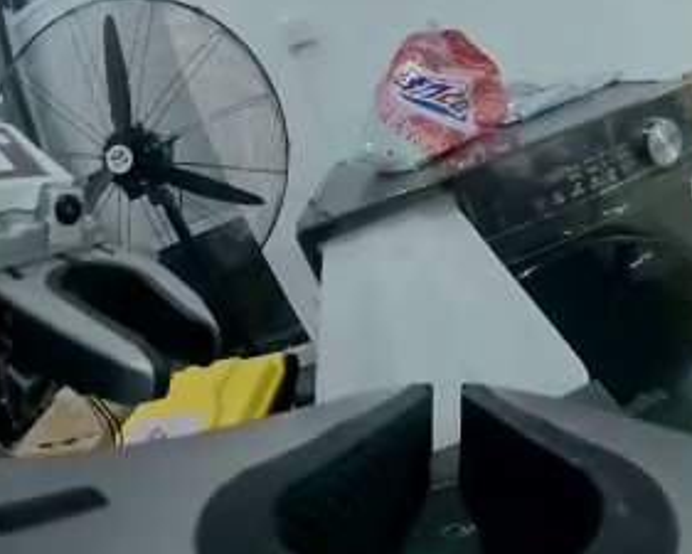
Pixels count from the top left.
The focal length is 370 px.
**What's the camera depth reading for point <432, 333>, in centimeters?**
27.9 centimeters

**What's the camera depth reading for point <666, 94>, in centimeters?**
33.5 centimeters

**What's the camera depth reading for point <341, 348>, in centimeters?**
31.5 centimeters

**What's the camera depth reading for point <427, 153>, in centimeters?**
49.1 centimeters

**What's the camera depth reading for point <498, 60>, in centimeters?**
99.5 centimeters

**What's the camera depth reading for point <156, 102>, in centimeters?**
84.3 centimeters

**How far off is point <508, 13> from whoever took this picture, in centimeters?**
92.4 centimeters

